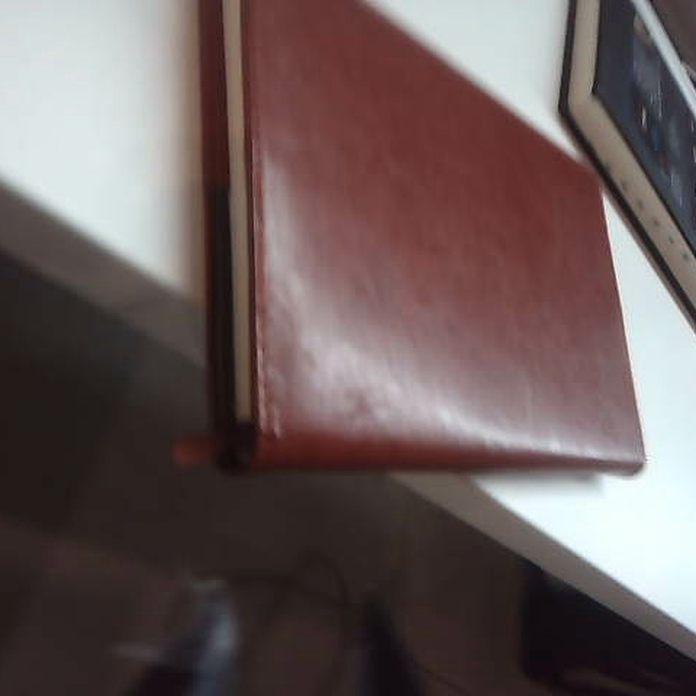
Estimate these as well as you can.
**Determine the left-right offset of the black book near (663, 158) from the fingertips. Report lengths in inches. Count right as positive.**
8.0

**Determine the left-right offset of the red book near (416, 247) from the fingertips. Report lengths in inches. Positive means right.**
1.0

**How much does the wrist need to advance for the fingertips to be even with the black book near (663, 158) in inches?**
14.4

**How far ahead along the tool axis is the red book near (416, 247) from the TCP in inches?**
4.7

